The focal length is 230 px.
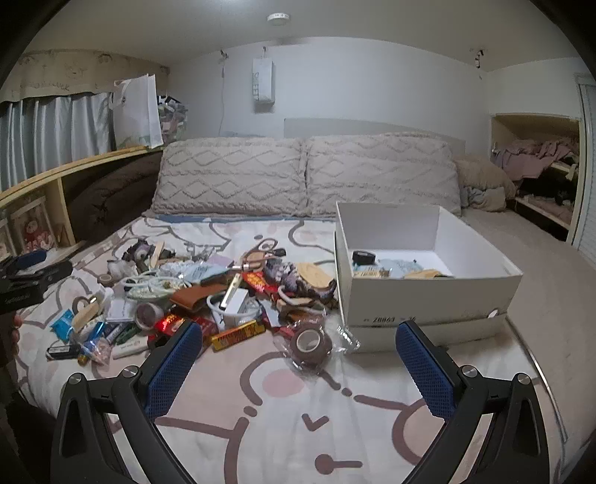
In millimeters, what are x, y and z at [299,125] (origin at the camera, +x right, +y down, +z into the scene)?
(-2, -760, 1177)

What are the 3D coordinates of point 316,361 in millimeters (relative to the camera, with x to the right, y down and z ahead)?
(19, 117, 238)

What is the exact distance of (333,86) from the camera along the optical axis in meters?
1.040

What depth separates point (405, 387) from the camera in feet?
0.691

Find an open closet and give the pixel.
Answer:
(536, 175)

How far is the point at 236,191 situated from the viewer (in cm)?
81.4

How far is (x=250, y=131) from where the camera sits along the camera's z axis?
122.0cm

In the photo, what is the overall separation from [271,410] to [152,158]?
1.066 metres

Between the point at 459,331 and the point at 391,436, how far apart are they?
17.2 centimetres

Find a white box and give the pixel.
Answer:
[425,268]

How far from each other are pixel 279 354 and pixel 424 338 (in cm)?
21.9

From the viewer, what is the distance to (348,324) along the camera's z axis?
0.254 metres

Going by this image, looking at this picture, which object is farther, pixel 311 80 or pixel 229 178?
pixel 311 80

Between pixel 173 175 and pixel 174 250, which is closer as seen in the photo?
pixel 174 250

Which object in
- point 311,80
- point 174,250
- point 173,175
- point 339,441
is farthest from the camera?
point 311,80

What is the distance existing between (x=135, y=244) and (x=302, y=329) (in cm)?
49.4

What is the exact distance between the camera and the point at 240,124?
120.1 centimetres

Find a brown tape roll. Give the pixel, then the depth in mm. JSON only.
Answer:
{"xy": [311, 344], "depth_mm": 247}

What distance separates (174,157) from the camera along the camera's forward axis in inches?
32.56

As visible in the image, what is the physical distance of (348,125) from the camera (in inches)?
45.09
